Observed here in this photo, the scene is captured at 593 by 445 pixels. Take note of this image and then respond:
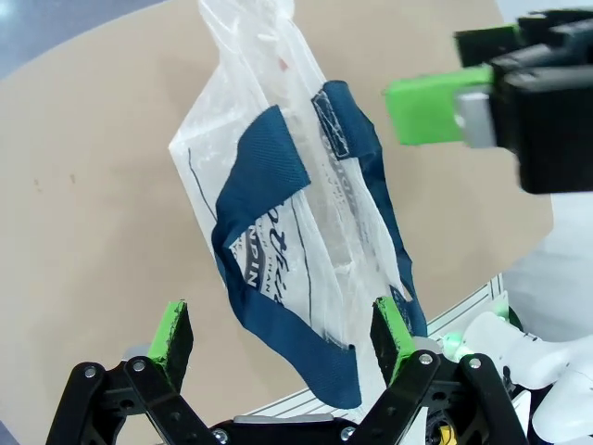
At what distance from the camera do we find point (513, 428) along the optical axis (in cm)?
6.7

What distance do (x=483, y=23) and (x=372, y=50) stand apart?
0.30 m

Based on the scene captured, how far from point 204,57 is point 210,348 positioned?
0.39m

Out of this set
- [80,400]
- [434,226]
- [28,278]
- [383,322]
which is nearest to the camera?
[80,400]

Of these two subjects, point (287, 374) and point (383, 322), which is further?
point (287, 374)

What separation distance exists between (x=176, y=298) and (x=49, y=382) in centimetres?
25.5

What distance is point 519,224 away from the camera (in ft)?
1.86

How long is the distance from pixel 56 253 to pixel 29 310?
3.94 inches

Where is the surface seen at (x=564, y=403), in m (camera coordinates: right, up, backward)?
(0.520, -0.329, -0.455)

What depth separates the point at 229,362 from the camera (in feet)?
1.42

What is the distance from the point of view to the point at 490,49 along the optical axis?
11.9 centimetres

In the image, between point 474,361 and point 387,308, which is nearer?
point 474,361

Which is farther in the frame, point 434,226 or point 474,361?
point 434,226

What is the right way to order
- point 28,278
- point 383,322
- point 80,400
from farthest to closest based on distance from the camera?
point 28,278 > point 383,322 > point 80,400

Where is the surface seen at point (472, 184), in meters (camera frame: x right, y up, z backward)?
(0.291, 0.091, -0.520)

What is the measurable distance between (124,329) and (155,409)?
0.38 metres

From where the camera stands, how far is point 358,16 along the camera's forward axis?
0.44 m

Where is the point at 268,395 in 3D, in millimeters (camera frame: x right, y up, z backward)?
(-51, -230, -451)

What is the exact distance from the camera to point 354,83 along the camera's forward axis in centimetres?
44.8

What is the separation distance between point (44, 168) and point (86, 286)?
0.17 metres

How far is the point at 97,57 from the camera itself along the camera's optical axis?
34.7cm

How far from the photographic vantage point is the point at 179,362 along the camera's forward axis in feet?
0.38

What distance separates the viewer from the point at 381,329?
5.28 inches
